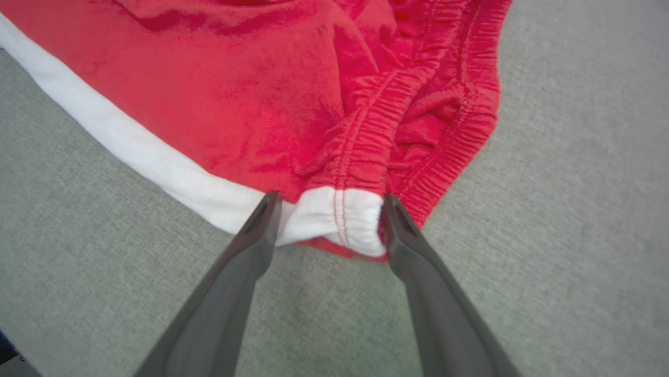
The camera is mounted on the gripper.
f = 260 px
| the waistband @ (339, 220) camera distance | 101 mm |
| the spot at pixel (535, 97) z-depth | 136 mm |
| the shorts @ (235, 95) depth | 129 mm |
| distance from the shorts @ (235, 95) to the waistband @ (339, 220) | 84 mm |
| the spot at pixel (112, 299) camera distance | 103 mm |
